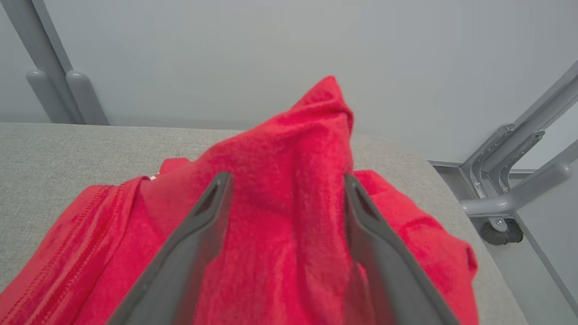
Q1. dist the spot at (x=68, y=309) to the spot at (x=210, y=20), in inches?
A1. Roughly 17.7 inches.

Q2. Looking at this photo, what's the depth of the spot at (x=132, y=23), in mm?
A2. Roughly 445 millimeters.

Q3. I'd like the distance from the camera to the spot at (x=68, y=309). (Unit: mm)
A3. Roughly 141 millimeters.

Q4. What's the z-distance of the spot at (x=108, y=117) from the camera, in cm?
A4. Roughly 59.6 centimeters.

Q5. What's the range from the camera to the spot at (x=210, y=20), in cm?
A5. Roughly 45.6 centimeters.

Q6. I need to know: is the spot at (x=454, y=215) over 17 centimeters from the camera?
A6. Yes.

